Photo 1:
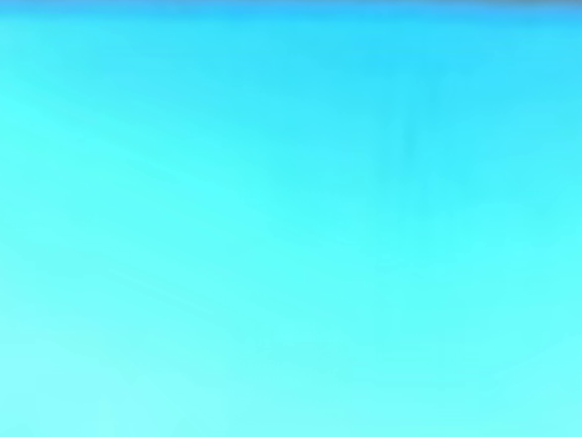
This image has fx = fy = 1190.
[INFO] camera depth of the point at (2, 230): 28.4 centimetres
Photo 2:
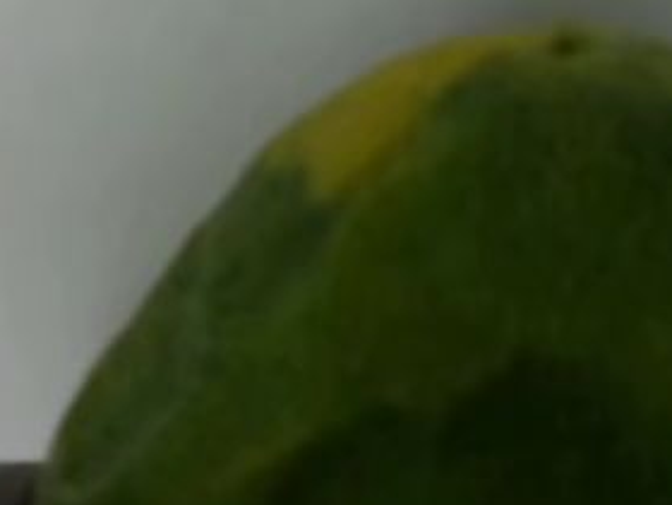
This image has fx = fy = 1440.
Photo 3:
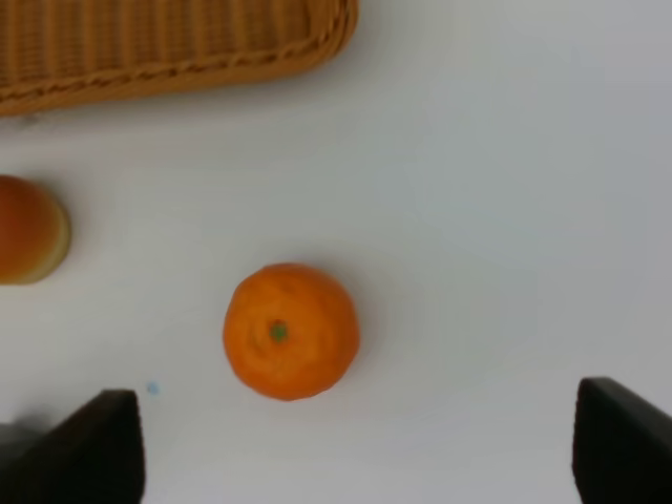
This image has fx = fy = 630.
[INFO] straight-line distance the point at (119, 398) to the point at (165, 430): 25.9 centimetres
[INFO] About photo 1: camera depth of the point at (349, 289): 28.3 centimetres
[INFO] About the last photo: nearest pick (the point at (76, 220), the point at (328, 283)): the point at (328, 283)
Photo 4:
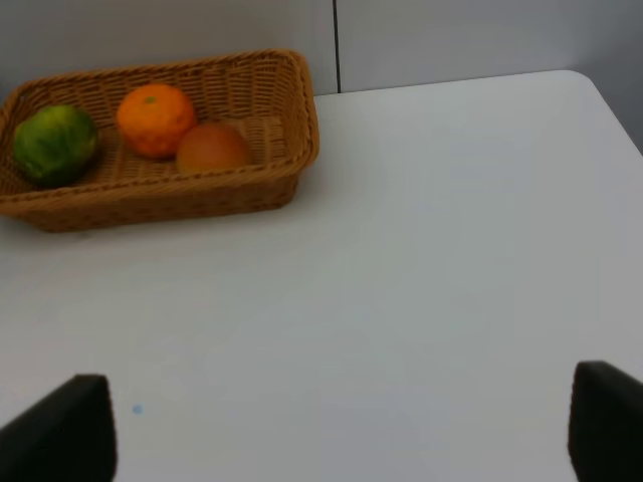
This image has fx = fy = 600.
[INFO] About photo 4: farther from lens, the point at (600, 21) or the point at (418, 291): the point at (600, 21)
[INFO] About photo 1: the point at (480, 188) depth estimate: 28.0 centimetres
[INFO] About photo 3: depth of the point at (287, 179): 38.0 centimetres
